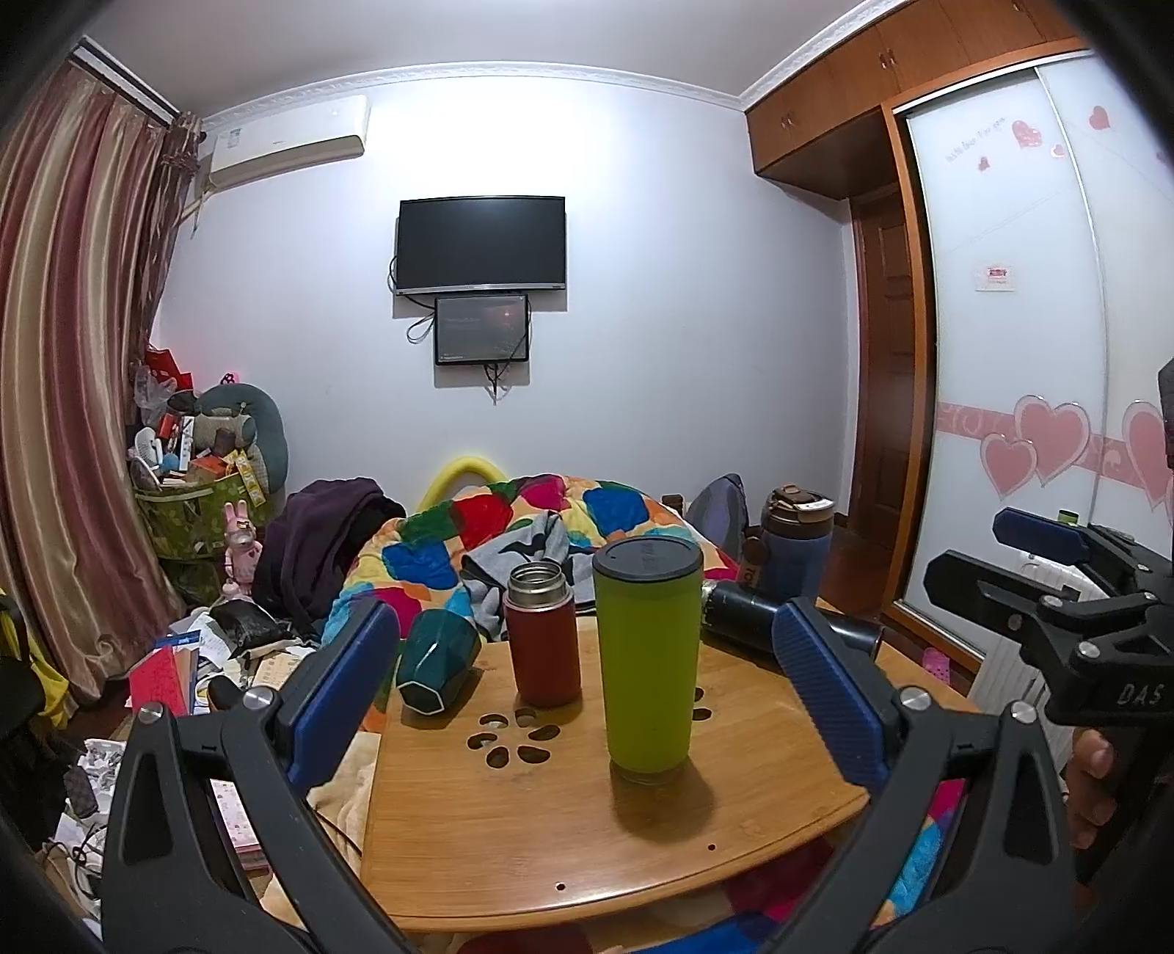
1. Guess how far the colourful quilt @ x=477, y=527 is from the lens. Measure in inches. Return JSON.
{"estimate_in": 39}
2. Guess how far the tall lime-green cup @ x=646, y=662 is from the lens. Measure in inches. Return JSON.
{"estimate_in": 10}
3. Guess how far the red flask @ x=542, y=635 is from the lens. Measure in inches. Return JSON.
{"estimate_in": 14}
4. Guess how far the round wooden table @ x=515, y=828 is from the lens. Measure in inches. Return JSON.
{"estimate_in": 9}
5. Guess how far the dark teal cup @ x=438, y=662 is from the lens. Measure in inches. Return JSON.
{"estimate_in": 14}
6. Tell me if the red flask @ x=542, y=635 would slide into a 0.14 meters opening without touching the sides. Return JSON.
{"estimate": true}
